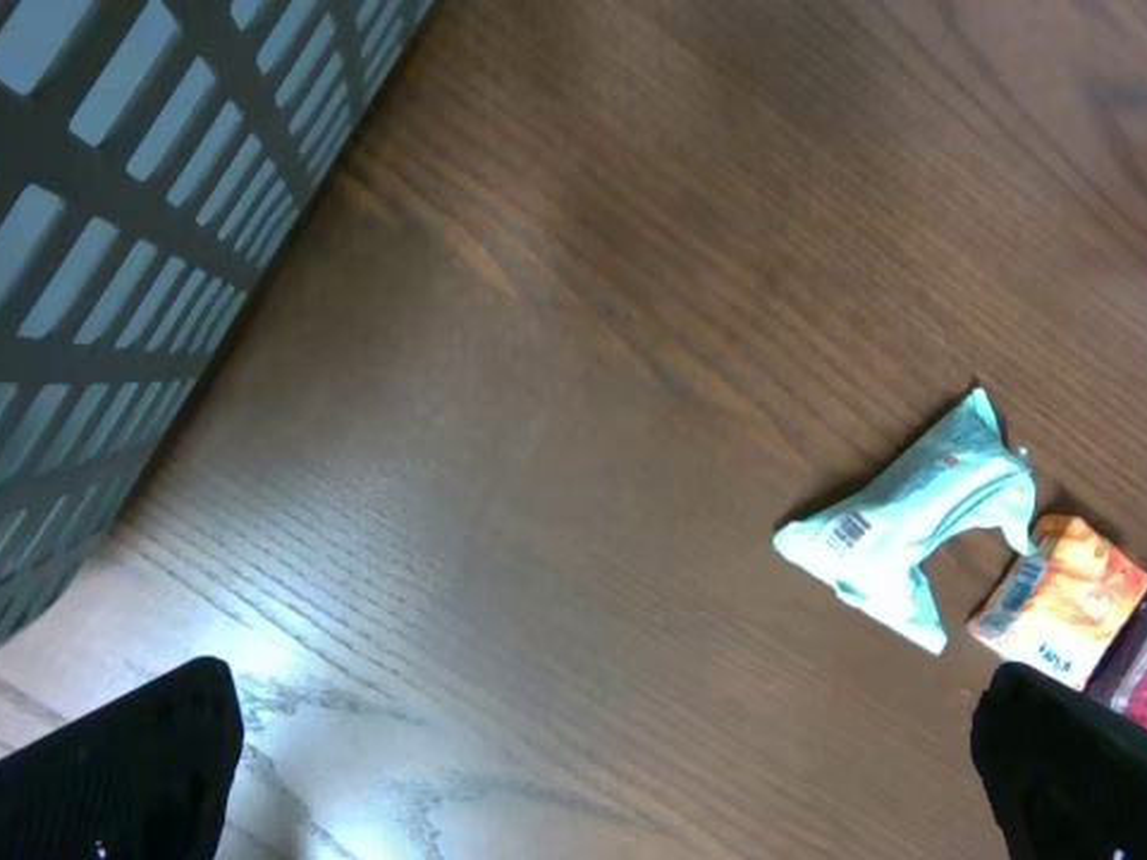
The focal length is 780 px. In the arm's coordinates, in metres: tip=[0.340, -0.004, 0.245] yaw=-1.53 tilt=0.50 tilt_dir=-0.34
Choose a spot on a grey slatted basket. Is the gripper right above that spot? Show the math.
Grey slatted basket: at (106, 163)
Going straight down, the gripper lands at: (485, 508)
Error right in the picture ~ -0.082 m
Error up in the picture ~ 0.082 m
Picture right, in the arm's axes = (cos(yaw), sin(yaw)) = (cos(-1.53), sin(-1.53)) = (0.041, -0.999)
Picture up, in the arm's axes = (-sin(yaw), cos(yaw)) = (0.999, 0.041)
Move = error right * picture right + error up * picture up = -0.082 * (0.041, -0.999) + 0.082 * (0.999, 0.041) = (0.079, 0.085) m
Target = tip + move = (0.340, -0.004) + (0.079, 0.085) = (0.419, 0.081) m
Length of the move = sqrt(0.079**2 + 0.085**2) = 0.116 m
Lined up (within 0.02 m)? 0.116 >= 0.02, so no
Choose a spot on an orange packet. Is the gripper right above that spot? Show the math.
Orange packet: at (1052, 617)
Going straight down, the gripper lands at: (485, 508)
Error right in the picture ~ 0.261 m
Error up in the picture ~ -0.051 m
Picture right, in the arm's axes = (cos(yaw), sin(yaw)) = (cos(-1.53), sin(-1.53)) = (0.041, -0.999)
Picture up, in the arm's axes = (-sin(yaw), cos(yaw)) = (0.999, 0.041)
Move = error right * picture right + error up * picture up = 0.261 * (0.041, -0.999) + (-0.051) * (0.999, 0.041) = (-0.040, -0.263) m
Target = tip + move = (0.340, -0.004) + (-0.040, -0.263) = (0.300, -0.267) m
Length of the move = sqrt((-0.040)**2 + (-0.263)**2) = 0.266 m
Lined up (within 0.02 m)? 0.266 >= 0.02, so no
